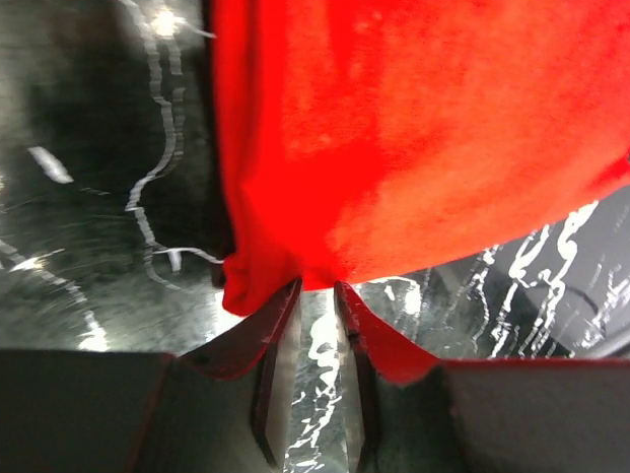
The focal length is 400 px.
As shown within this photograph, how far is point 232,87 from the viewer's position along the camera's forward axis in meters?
0.102

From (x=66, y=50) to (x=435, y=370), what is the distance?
0.095 meters

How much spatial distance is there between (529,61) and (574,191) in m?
0.091

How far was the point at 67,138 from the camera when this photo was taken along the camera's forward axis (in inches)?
3.65

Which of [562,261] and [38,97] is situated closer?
[38,97]

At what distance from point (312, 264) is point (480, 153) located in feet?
0.254

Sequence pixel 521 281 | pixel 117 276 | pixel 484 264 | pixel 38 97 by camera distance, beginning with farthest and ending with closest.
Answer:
1. pixel 521 281
2. pixel 484 264
3. pixel 117 276
4. pixel 38 97

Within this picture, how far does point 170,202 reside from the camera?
0.113 metres

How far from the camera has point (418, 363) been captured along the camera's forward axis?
0.073m

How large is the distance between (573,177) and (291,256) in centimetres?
14.9

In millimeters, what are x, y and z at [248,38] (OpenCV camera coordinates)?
(-16, -49, 97)

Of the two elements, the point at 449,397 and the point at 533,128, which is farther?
the point at 533,128

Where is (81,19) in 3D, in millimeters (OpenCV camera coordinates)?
(-49, -45, 83)

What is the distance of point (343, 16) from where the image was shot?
0.102 meters

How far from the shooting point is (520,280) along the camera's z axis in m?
0.243

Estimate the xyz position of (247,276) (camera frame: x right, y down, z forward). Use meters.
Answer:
(-0.023, 0.014, 0.134)

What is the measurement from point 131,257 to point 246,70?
0.062 meters

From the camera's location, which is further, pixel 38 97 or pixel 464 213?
pixel 464 213

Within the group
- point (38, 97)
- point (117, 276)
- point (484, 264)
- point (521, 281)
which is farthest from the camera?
point (521, 281)

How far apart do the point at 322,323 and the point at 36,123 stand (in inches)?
4.91

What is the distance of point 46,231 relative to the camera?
10.1 centimetres

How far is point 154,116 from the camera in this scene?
9.9cm

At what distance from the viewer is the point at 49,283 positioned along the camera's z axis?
0.109m
